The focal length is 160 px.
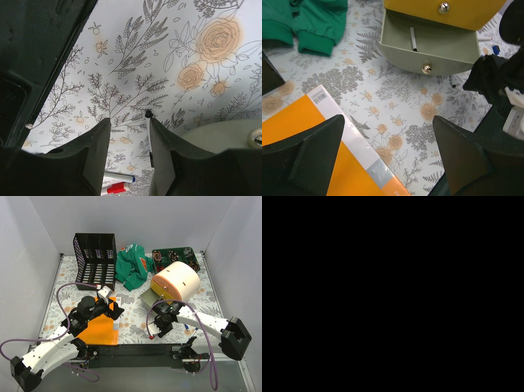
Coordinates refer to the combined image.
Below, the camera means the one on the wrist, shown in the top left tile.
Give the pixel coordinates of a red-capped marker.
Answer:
(117, 188)

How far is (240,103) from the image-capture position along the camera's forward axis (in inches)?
7.57

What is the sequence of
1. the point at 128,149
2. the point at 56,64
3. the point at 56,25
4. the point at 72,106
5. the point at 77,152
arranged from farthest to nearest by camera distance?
the point at 128,149, the point at 72,106, the point at 56,64, the point at 56,25, the point at 77,152

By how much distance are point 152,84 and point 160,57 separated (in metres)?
0.031

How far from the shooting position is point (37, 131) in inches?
8.19

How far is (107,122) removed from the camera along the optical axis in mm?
129

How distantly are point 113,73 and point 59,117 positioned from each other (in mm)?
90

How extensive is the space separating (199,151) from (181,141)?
1.6 cm

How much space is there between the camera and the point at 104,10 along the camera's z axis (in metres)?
0.133

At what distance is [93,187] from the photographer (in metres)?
0.086

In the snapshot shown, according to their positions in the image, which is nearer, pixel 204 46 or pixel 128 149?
pixel 204 46

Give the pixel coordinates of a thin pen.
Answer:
(148, 122)

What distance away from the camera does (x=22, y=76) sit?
0.166 metres

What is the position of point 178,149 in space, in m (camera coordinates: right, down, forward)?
(0.022, 0.023, 0.073)

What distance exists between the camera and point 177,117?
7.98 inches

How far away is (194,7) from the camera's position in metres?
0.133

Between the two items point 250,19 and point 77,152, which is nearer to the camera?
point 77,152

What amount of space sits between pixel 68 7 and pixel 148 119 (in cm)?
14.2

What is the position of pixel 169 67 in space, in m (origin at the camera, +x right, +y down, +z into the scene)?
(0.039, -0.033, 0.164)

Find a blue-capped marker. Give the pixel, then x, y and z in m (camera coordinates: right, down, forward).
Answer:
[120,178], at (-0.017, 0.134, 0.272)
